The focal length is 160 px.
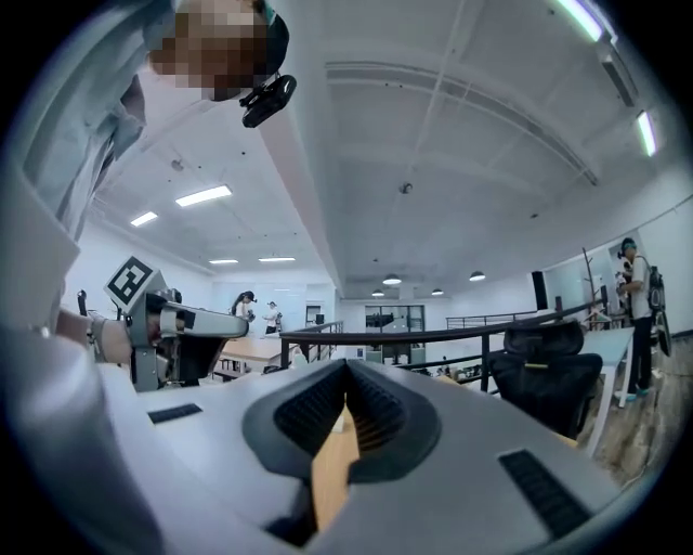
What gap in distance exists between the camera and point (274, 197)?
10.465ft

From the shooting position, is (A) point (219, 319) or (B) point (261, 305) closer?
(A) point (219, 319)

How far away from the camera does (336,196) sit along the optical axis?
2910 mm

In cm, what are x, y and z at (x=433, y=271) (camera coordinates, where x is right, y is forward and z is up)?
(315.6, 563.3, 22.3)

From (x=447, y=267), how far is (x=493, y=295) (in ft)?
6.066

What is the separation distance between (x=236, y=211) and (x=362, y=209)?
10.192 ft

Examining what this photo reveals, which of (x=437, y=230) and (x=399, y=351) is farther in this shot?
(x=399, y=351)

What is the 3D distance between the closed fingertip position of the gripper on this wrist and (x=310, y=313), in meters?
5.550

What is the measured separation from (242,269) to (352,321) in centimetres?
462.4

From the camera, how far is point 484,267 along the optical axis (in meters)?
4.462

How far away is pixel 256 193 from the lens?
9.802 ft

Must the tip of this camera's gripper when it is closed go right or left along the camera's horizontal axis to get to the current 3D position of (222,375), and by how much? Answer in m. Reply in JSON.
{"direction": "left", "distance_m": 0.809}

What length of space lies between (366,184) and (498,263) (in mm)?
4712

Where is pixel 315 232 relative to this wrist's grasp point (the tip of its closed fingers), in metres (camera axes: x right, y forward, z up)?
(-0.408, 1.898, 0.624)

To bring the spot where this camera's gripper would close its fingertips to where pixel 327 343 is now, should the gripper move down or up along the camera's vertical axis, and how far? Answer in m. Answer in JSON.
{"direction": "down", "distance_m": 0.385}

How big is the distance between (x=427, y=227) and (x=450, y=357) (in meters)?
4.932

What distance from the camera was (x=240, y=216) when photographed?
143.30 inches

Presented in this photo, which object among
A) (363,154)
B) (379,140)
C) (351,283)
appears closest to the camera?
(379,140)

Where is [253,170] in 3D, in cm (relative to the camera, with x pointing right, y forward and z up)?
(-173.5, 243.7, 196.4)

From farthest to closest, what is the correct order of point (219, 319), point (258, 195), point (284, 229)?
point (284, 229)
point (258, 195)
point (219, 319)

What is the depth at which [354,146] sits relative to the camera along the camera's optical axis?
203.9 centimetres

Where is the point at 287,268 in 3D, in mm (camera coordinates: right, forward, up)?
(-2196, 5667, 334)

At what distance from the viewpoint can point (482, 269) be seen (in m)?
4.532

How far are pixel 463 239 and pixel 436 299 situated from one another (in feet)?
9.065

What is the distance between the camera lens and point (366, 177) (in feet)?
8.481

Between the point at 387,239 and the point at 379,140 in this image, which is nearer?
the point at 379,140

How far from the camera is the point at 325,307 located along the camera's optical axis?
5433 mm
